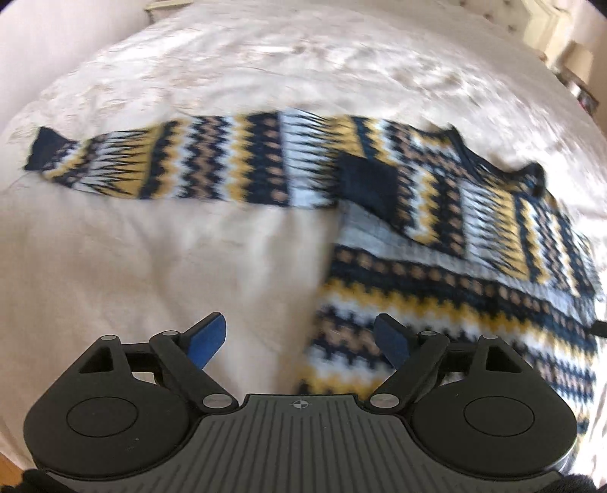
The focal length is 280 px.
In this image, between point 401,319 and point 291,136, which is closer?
point 401,319

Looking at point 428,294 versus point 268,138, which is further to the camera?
point 268,138

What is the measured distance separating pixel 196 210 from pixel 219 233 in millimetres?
32

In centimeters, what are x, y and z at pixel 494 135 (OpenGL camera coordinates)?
(31.2, 18.9, -34.6)

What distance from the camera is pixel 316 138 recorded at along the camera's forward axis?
0.893ft

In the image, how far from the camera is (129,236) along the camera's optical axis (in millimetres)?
210

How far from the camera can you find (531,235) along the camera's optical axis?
9.63 inches

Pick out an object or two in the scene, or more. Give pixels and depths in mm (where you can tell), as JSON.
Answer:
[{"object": "navy cuff", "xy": [47, 150]}, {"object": "knitted sweater", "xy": [474, 235], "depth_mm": 236}]

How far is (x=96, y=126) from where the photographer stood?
268 mm

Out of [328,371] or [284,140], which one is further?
[284,140]

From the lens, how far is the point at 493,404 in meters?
0.05

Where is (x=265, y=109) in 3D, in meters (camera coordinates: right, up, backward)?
(-0.042, 0.169, -0.299)

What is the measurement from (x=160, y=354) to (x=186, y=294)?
0.404 feet

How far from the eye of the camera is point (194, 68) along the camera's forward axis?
13.59 inches

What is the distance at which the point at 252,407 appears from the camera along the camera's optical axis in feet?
0.19

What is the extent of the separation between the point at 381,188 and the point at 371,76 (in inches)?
10.31

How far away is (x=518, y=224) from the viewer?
24.9 centimetres

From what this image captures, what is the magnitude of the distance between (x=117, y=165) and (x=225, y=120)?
12.8 centimetres
